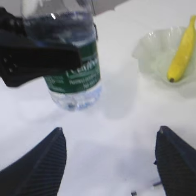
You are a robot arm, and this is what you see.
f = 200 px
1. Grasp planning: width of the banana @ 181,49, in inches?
1.5 in
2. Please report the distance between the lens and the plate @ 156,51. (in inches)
23.3 in
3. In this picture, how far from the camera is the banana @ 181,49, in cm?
54.0 cm
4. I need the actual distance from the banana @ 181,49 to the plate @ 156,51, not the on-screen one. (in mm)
76 mm
